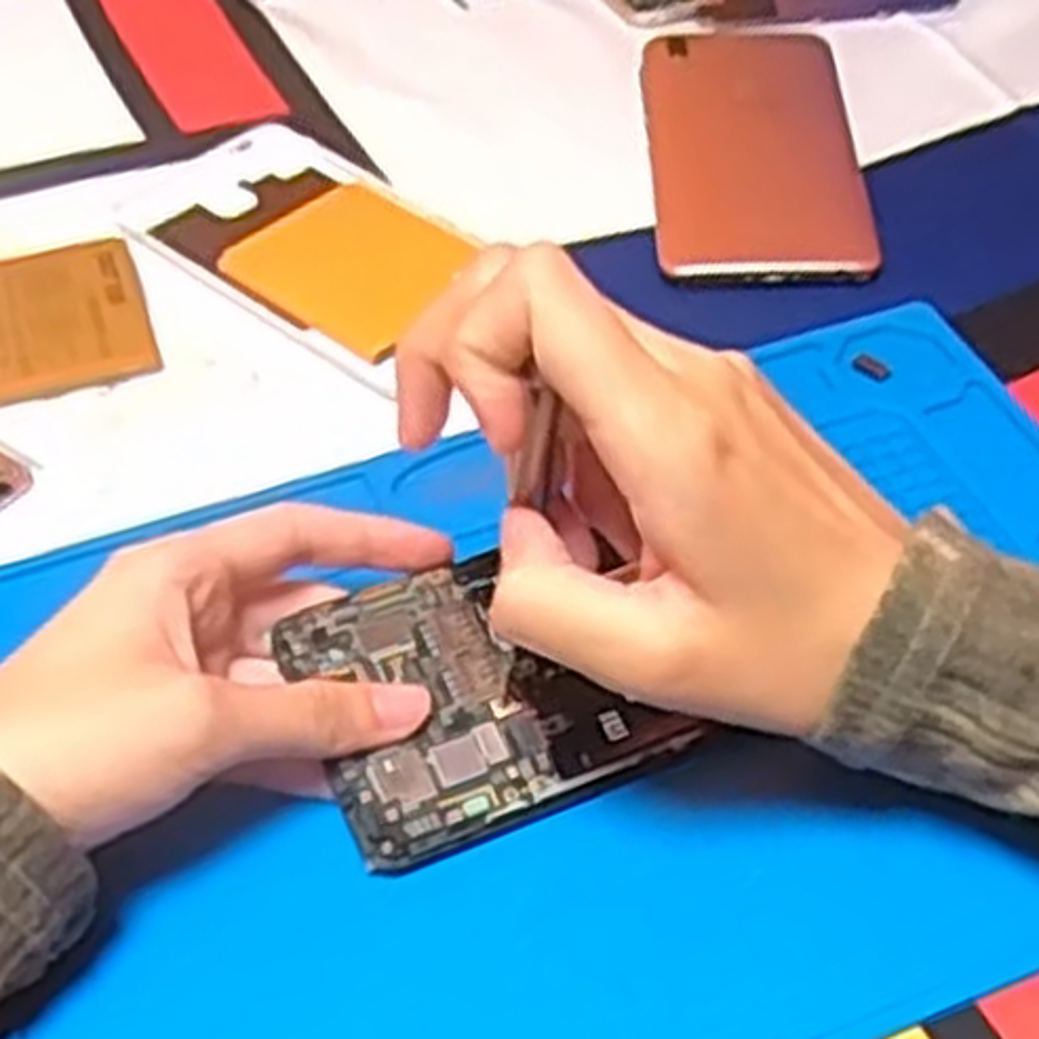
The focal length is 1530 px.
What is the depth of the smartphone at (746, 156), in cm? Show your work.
Edge pixels: (760, 32), (760, 280)
Real span across the view ≈ 9.0 cm
Span in the image = 280 - 32 = 248 px
Distance = focal length × real span / span in the image = 1530 × 9.0 / 248 = 55.5 cm
